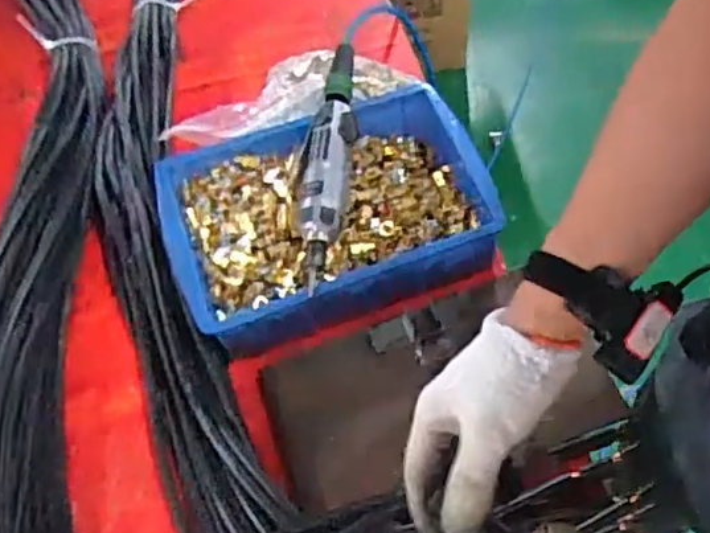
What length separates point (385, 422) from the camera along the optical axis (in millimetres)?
673

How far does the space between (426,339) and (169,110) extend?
0.422m

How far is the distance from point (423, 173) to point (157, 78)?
33.8 centimetres

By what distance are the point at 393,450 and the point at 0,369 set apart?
0.374 m

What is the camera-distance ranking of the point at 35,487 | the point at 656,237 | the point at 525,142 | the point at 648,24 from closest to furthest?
1. the point at 656,237
2. the point at 35,487
3. the point at 525,142
4. the point at 648,24

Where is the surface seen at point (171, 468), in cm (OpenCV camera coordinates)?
(-15.0, 17.2, 66.9)

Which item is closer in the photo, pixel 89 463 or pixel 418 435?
pixel 418 435

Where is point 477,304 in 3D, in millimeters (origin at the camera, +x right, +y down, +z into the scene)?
(122, 38, 712)

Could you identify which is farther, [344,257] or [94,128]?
[94,128]

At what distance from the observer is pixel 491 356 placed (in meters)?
0.451

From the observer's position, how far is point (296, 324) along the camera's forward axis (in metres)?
0.725

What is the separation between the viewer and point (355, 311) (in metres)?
0.728

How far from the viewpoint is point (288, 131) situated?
78.4cm

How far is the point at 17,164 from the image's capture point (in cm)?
90.7

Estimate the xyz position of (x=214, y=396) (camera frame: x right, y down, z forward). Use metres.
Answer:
(-0.117, 0.114, 0.682)

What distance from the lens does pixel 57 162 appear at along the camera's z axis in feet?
2.941

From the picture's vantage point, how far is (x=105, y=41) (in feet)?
3.311

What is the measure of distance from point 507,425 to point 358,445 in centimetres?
25.5

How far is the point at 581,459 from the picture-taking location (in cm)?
62.7

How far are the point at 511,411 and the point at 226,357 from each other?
0.336 metres

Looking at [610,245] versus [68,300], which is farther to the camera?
[68,300]

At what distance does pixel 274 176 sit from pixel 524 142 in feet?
4.212

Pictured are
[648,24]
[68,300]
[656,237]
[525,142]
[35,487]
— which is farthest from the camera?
[648,24]
